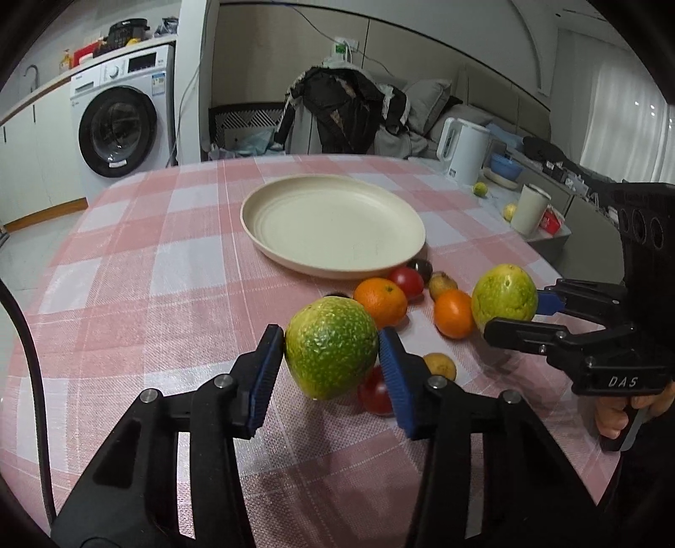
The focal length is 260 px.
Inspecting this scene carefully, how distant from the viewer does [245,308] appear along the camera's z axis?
7.68 inches

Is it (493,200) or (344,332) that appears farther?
(493,200)

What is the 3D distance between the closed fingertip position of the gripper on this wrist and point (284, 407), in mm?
60

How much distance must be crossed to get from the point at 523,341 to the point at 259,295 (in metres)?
0.194

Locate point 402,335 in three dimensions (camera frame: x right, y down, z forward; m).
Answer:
(0.055, 0.055, 0.191)

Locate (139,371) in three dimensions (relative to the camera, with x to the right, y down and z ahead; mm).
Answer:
(-135, 75, 134)

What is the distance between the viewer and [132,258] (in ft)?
0.718

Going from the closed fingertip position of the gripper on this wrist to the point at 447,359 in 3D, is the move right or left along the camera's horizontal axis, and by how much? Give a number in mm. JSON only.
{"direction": "right", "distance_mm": 76}

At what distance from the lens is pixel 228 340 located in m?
0.170

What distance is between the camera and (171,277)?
0.208 meters

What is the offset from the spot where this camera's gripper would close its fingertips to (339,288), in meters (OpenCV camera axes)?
(0.007, -0.014, 0.094)

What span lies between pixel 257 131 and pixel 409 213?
5.754ft

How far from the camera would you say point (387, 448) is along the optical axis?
0.406 feet

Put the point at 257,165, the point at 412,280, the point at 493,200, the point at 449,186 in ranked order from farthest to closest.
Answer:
the point at 493,200, the point at 449,186, the point at 257,165, the point at 412,280

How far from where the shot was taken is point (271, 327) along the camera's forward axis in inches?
4.41

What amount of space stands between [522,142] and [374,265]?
2.382 meters

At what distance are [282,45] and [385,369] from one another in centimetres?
200.0

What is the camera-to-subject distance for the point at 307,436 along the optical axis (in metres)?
0.126

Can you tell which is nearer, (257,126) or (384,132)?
(384,132)

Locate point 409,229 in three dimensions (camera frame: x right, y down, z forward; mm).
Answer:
(89, -40, 285)

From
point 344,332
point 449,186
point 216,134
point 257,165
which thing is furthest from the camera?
point 216,134

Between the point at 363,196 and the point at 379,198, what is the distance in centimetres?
2.4

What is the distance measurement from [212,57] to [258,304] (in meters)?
1.874

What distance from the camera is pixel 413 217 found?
29.0 centimetres

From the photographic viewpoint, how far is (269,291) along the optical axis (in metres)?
0.213

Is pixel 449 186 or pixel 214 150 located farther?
pixel 214 150

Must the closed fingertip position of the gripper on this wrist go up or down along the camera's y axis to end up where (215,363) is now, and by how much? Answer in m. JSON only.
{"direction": "down", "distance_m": 0.032}
